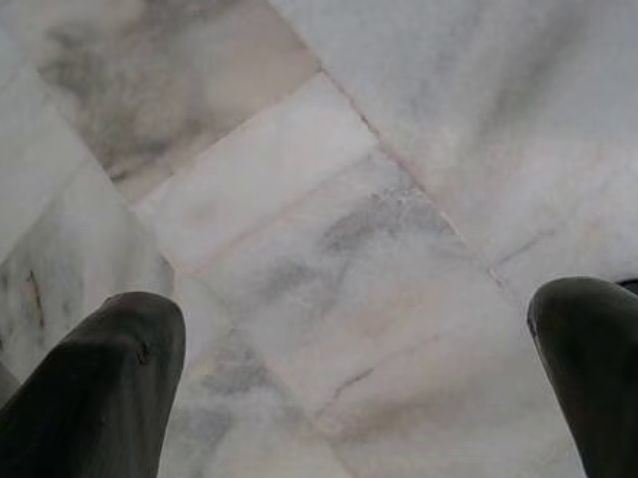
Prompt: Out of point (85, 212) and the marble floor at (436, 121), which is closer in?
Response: marble floor at (436, 121)

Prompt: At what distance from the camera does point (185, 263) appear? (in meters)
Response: 0.745

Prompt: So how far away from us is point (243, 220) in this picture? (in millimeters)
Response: 719

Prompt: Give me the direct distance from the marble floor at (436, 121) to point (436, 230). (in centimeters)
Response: 11.7

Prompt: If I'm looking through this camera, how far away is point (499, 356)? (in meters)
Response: 0.619

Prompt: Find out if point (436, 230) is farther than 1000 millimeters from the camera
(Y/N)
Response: N

